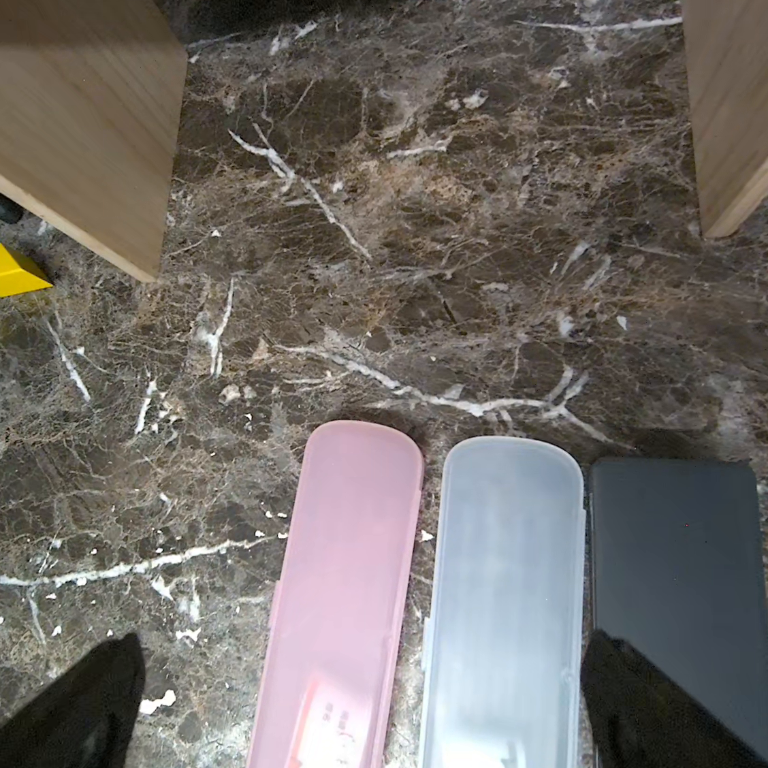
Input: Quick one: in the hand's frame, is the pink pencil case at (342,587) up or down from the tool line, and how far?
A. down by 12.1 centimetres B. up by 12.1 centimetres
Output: A
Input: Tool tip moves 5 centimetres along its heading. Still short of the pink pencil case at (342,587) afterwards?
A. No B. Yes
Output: B
